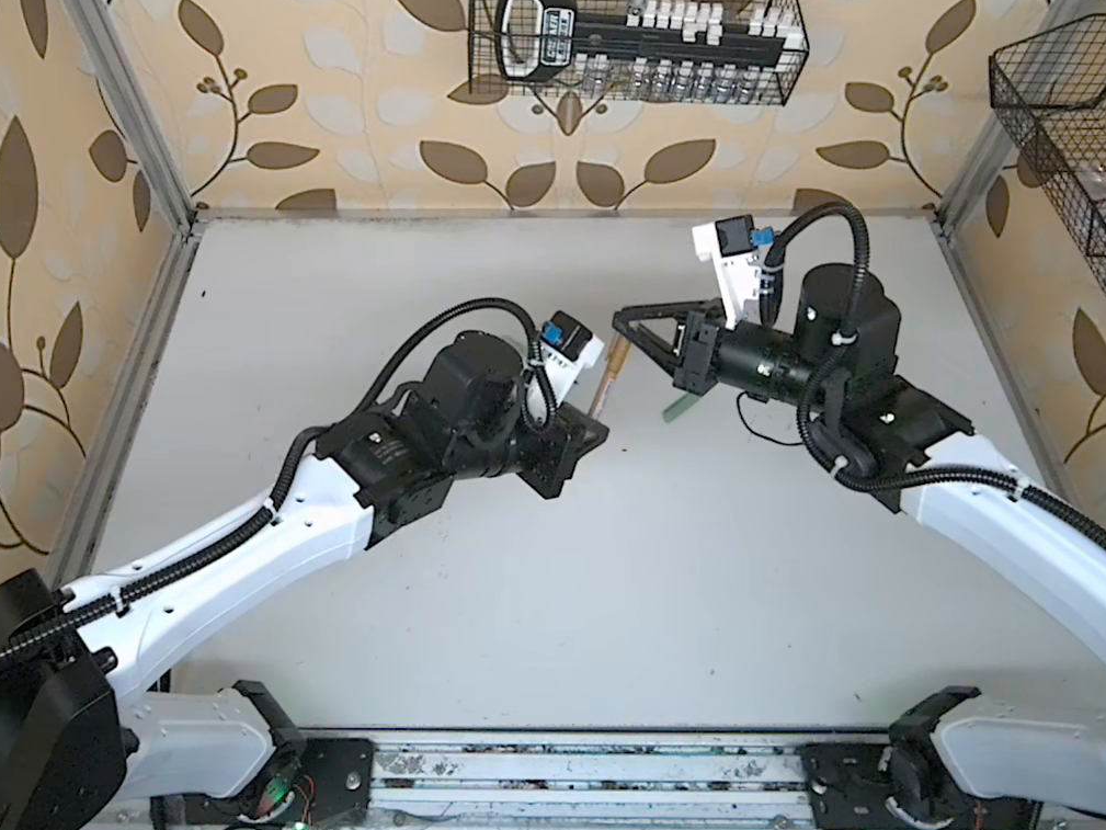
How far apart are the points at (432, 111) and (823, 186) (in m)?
0.598
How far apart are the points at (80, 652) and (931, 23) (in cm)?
109.3
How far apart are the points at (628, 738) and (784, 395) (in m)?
0.389
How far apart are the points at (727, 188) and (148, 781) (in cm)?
101.7
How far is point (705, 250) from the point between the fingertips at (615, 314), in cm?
10.8
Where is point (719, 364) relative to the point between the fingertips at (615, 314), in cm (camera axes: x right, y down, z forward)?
7.7, 4.0, -6.8
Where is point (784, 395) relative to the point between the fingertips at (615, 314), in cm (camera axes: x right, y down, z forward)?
12.3, 6.3, -9.0
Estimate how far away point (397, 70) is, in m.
1.065
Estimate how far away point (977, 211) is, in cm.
120.8
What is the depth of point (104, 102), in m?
1.071
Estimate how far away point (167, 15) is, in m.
1.014
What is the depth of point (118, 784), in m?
0.450
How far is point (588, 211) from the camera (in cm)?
125.4
